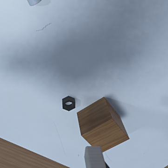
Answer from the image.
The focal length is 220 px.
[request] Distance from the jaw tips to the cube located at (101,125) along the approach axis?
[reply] 61mm
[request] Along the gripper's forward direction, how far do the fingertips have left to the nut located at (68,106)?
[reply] 91mm
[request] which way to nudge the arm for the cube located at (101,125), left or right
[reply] right
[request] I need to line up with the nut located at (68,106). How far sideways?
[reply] right by 30mm
